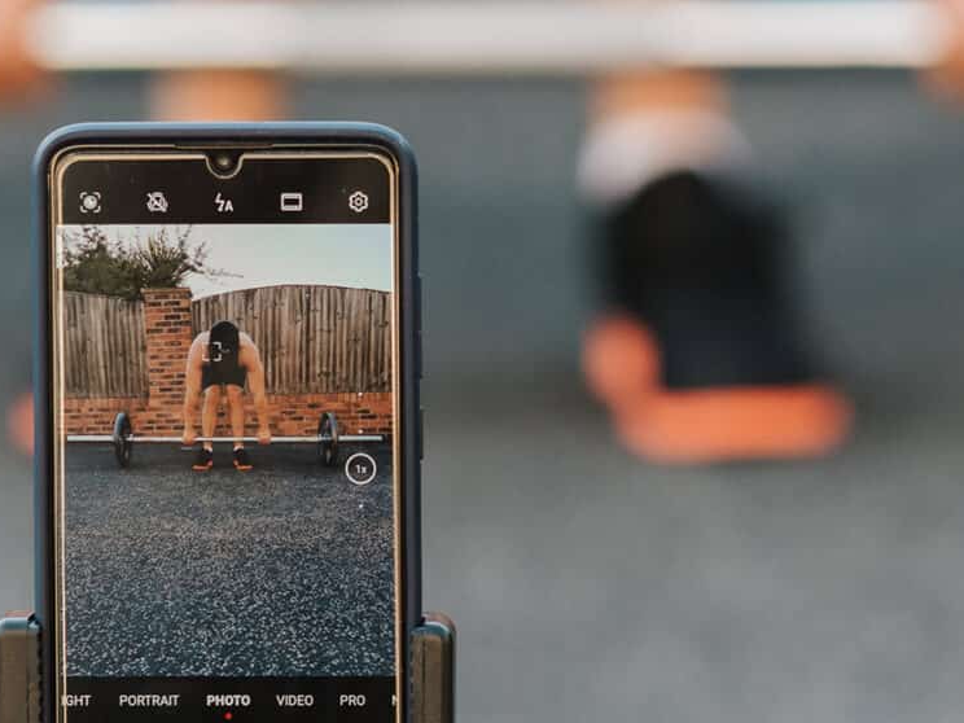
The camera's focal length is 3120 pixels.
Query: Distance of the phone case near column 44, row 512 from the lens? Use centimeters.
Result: 62.5 centimeters
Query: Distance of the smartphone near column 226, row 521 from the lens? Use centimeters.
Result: 62.4 centimeters
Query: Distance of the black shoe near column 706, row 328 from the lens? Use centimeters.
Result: 148.3 centimeters
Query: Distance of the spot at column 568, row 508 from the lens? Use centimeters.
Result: 140.3 centimeters
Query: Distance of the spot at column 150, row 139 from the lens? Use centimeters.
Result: 62.4 centimeters
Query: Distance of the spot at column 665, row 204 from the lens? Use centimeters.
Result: 151.8 centimeters
